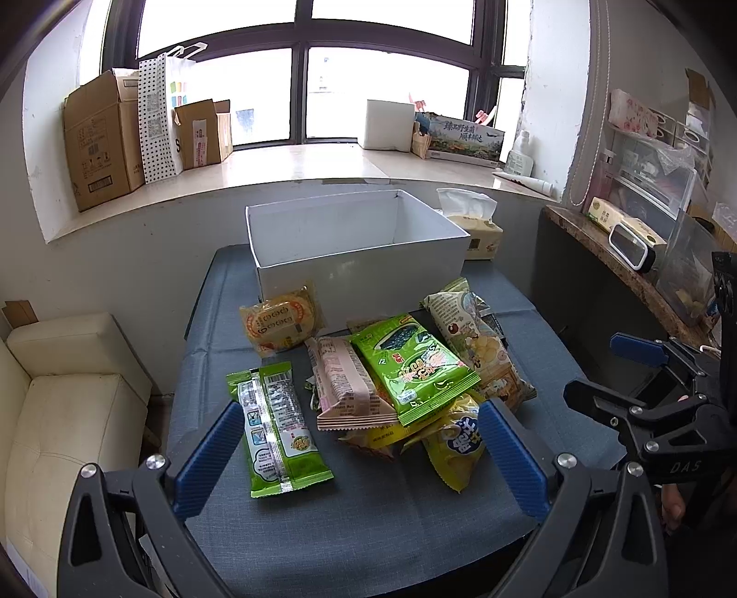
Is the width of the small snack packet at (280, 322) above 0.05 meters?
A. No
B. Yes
B
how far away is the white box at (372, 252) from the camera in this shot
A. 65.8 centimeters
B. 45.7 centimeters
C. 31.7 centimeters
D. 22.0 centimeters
C
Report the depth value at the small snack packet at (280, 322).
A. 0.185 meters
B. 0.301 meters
B
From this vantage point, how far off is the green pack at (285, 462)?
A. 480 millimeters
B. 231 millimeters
B
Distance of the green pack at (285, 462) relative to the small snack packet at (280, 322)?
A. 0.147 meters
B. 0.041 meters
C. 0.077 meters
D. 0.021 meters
A
